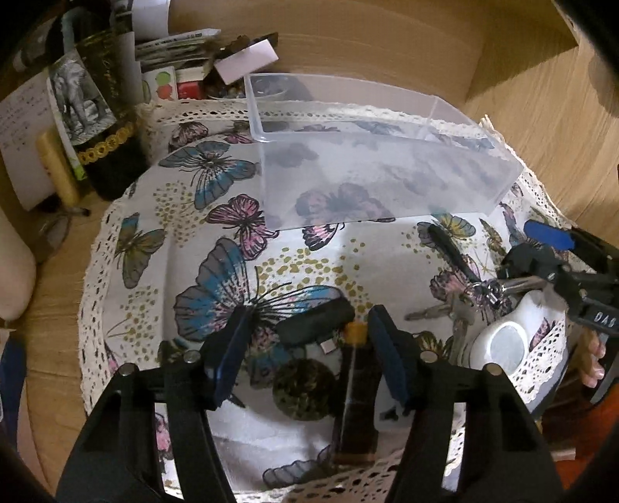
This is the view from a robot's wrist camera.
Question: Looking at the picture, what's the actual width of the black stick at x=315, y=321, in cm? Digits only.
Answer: 2.0

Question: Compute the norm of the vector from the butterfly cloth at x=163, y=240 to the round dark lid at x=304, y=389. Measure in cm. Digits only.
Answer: 13.3

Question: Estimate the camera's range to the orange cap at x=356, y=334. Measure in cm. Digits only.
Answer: 11.8

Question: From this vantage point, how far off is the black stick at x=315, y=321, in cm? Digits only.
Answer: 12.7

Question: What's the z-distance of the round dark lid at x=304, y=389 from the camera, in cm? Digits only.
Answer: 10.3

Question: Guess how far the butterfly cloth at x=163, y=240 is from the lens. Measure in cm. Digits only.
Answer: 14.5

